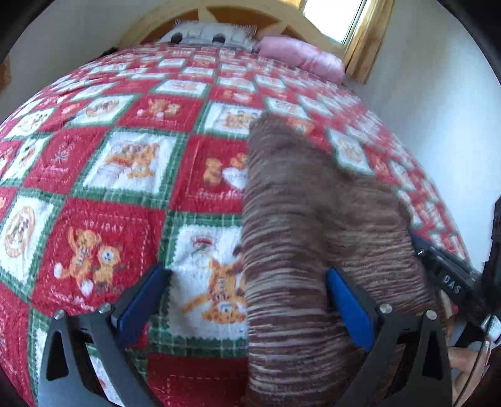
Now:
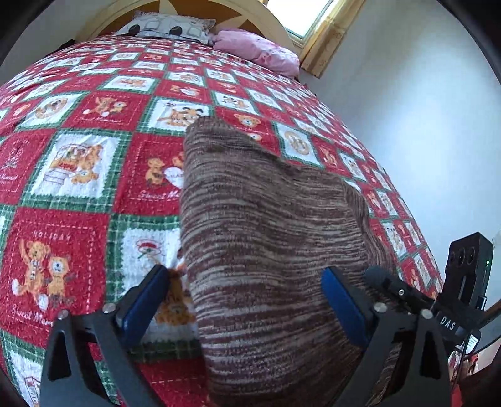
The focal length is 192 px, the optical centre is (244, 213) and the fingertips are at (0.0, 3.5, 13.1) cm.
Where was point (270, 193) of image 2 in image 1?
[329, 198]
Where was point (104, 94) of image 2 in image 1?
[157, 96]
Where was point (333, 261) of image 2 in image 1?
[383, 269]
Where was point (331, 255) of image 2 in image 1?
[382, 263]
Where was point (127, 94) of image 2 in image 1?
[181, 97]
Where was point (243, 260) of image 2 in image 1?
[306, 267]
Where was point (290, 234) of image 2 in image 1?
[341, 245]
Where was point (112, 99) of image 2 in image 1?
[166, 101]
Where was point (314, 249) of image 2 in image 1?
[364, 258]
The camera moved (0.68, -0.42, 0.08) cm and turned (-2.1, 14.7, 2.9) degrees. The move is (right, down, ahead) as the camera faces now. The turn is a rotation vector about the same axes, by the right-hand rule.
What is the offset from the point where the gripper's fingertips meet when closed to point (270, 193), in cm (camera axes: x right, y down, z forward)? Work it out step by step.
Same point in image 1: (329, 198)
Lens distortion: small
With the camera's turn undone = (329, 198) rotated by (2.1, -14.7, -2.9) degrees = (274, 189)
Parallax in x = 274 - 270 = 4 px, too small to triangulate
Depth by eye: about 13.0 cm
Right of the camera = (x - centre x) * depth / focal length = (270 - 244) * 13.0 / 192 = 1.8 cm
Down from the camera = (y - centre y) * depth / focal length = (193 - 213) * 13.0 / 192 = -1.4 cm
Offset = (right, down, depth) - fingertips = (1.8, -1.4, 13.0) - (0.0, 3.5, 13.1) = (1.8, -4.9, -0.1) cm
Between the fingers? no
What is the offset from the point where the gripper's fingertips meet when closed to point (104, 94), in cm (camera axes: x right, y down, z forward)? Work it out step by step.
Same point in image 1: (157, 96)
Lens distortion: too large to triangulate
Depth by eye: about 16.6 cm
Right of the camera: about -18.6 cm
Down from the camera: about -15.8 cm
Offset = (right, down, depth) - fingertips = (-18.6, -15.8, 16.6) - (0.0, 3.5, 13.1) = (-18.6, -19.3, 3.5) cm
Between the fingers? no
